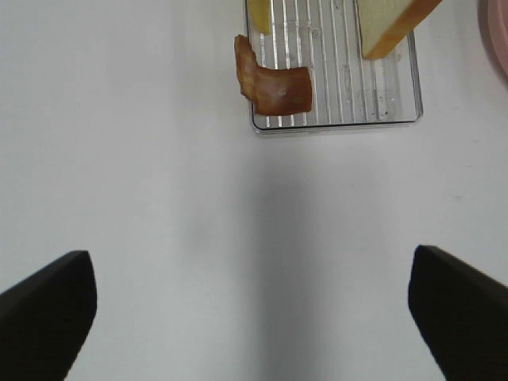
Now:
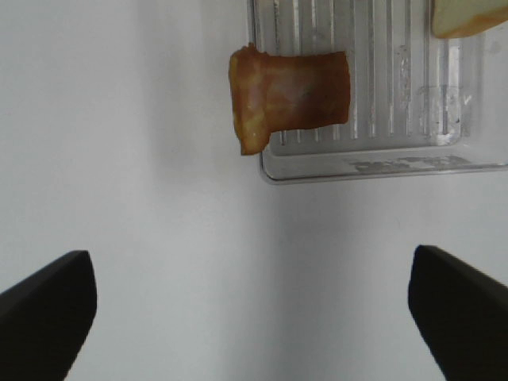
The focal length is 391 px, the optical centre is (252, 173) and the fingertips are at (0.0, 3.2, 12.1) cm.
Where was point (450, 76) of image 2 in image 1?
[378, 84]
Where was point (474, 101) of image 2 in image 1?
[395, 101]
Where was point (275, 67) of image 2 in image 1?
[263, 73]
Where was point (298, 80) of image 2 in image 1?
[277, 84]
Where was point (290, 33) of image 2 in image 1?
[271, 56]
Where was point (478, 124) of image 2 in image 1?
[399, 114]
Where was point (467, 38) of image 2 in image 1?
[385, 59]
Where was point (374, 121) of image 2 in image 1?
[329, 112]
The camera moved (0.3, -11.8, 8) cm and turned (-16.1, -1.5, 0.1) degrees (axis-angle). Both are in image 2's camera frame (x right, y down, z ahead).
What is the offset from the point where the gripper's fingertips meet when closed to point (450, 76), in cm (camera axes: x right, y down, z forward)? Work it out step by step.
Match in image 1: (378, 84)
Lens distortion: small
Corrected for the turn = (378, 84) rotated by (16.1, 1.5, -0.1) degrees = (404, -45)
Parallax in y = -45 - 76 = -121 px
Pixels from centre = -45 - 173 = -218 px
Depth = (focal length * move down - pixels from centre * move ahead) / parallax = (391 * (-11.8) - (-218) * 8) / (-121) = (-4613.8 - (-1744)) / (-121) = -2869.8 / (-121) = 23.7 cm
Right of the camera = (x - centre x) * depth / focal length = (450 - 252) * 23.7 / 391 = 12.0 cm
Down from the camera = (y - centre y) * depth / focal length = (76 - 173) * 23.7 / 391 = -5.9 cm
From the fingertips = (right, down, depth) - fingertips = (12.0, -5.9, 23.7) - (0.0, 3.2, 12.1) = (12.0, -9.1, 11.6) cm
If I closed now, would that point be between the fingertips? no
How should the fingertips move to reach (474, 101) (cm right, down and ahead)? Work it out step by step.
Match in image 1: (395, 101)
Lens distortion: small
Corrected for the turn = (395, 101) rotated by (16.1, 1.5, -0.1) degrees = (422, -24)
Parallax in y = -24 - 101 = -125 px
Pixels from centre = -24 - 173 = -197 px
Depth = (focal length * move down - pixels from centre * move ahead) / parallax = (391 * (-11.8) - (-197) * 8) / (-125) = (-4613.8 - (-1576)) / (-125) = -3037.8 / (-125) = 24.3 cm
Right of the camera ~ 13.7 cm
Down from the camera ~ -4.4 cm
From the fingertips = (right, down, depth) - fingertips = (13.7, -4.4, 24.3) - (0.0, 3.2, 12.1) = (13.7, -7.6, 12.2) cm
If I closed now, would that point be between the fingertips? no
